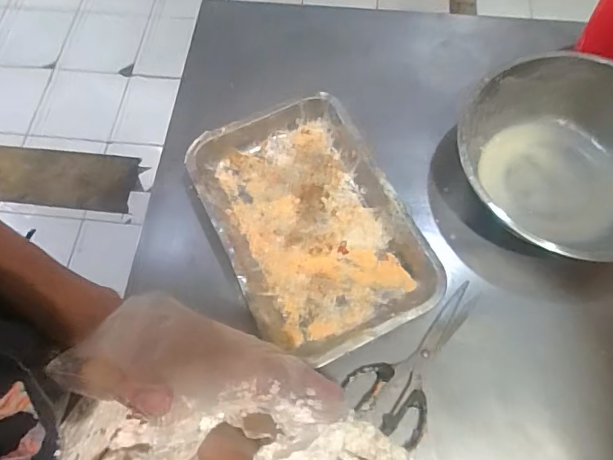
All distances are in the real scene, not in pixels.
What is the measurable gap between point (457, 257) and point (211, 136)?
326mm

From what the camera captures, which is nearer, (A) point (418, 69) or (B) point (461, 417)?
(B) point (461, 417)

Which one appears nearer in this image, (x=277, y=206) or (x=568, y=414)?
(x=568, y=414)

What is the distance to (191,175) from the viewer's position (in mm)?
537

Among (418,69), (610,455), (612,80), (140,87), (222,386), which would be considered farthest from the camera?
(140,87)

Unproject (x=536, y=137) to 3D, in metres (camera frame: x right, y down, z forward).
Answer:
(0.288, -0.116, 0.574)

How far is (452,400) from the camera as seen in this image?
0.47 meters

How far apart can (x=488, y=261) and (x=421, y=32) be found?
349 mm

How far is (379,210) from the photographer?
0.53 meters

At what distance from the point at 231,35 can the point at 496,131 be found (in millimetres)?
382

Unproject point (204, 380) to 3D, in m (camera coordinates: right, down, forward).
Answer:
(-0.056, 0.082, 0.249)

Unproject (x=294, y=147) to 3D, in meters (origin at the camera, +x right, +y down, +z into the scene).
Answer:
(-0.015, -0.106, 0.588)

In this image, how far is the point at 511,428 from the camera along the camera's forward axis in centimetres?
46.0

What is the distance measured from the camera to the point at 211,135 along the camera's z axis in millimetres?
554

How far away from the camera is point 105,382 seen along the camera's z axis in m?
0.25

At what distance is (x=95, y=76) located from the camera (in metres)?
1.76

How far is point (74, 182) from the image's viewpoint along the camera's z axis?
1572 mm

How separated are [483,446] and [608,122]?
39.7 cm

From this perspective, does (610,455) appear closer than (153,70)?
Yes

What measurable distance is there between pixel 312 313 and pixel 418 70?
1.239 ft

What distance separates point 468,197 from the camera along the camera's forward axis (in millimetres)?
550

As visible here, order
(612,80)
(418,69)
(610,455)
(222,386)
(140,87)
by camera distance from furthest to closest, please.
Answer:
1. (140,87)
2. (418,69)
3. (612,80)
4. (610,455)
5. (222,386)

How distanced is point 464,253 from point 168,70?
154.0cm
